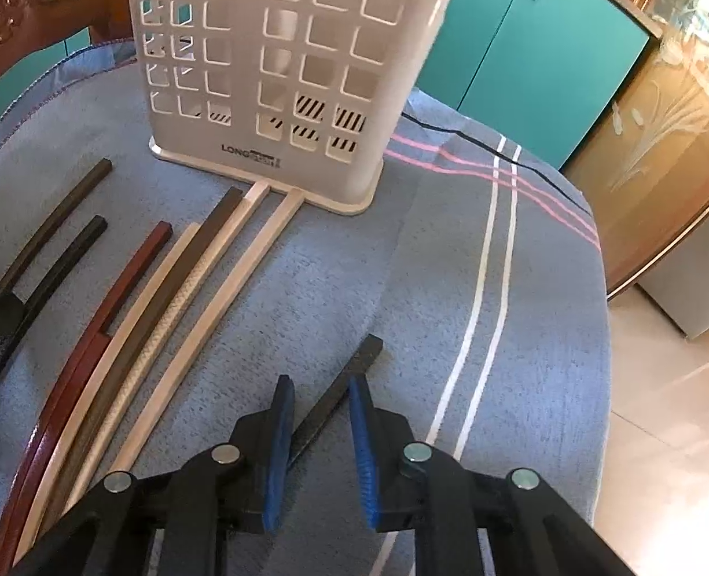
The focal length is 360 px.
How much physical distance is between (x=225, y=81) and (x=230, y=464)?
0.148 meters

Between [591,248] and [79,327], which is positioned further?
[591,248]

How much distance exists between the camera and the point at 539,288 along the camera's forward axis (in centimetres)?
17.3

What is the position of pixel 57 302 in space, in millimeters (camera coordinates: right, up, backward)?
(-126, -5, -114)

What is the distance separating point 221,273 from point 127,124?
0.131 m

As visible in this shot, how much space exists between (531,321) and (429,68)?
1.092 meters

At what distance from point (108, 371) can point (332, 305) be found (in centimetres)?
9.4

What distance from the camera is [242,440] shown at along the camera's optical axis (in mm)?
87

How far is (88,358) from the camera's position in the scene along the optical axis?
0.106 metres

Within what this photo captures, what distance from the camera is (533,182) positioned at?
0.712ft

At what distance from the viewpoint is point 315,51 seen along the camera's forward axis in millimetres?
112

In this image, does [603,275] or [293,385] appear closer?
[293,385]

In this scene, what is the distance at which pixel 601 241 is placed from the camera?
2.507 feet

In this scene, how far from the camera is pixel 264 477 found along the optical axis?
74mm

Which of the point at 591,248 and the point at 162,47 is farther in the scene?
the point at 591,248

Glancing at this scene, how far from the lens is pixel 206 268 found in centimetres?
13.9

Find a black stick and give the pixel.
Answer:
(344, 389)

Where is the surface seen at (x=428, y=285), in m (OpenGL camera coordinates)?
(0.034, 0.001, -0.164)
